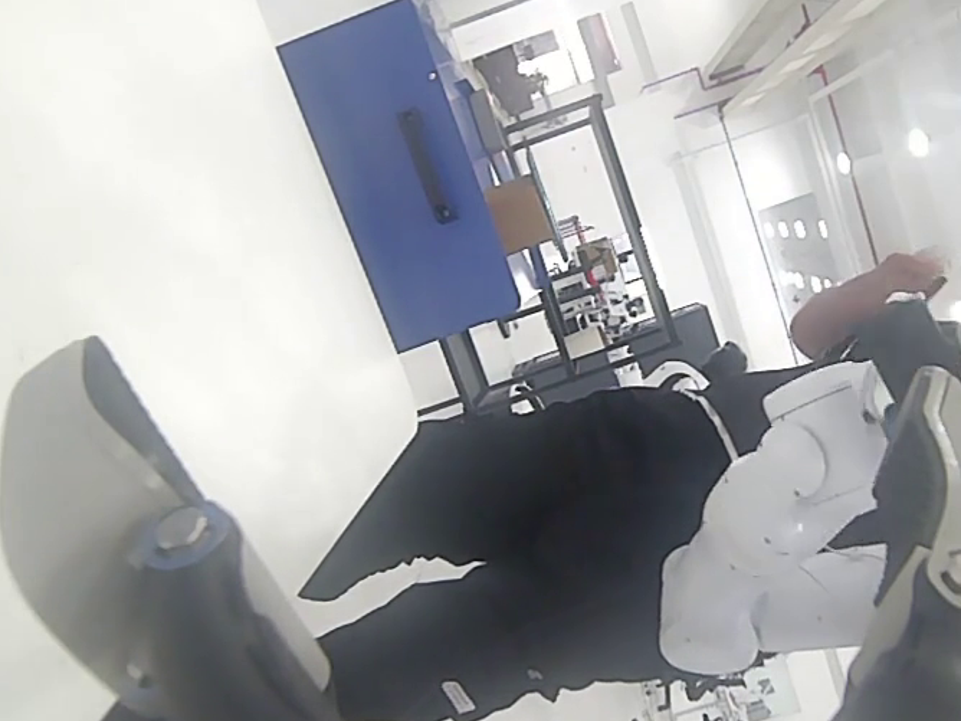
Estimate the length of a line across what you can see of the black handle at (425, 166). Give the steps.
True size ≈ 14.2 cm
Edge pixels: (406, 109), (446, 224)
Size in pixels = √((446 − 406)² + (224 − 109)²) = 122 px
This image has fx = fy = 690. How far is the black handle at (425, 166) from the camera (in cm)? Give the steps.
Distance = focal length × true size / size in pixels = 690 × 14.2 / 122 = 80.3 cm
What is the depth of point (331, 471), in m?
0.544
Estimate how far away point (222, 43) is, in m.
0.613
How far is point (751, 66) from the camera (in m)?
7.639
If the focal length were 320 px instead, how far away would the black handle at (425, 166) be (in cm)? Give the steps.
Distance = focal length × true size / size in pixels = 320 × 14.2 / 122 = 37.2 cm
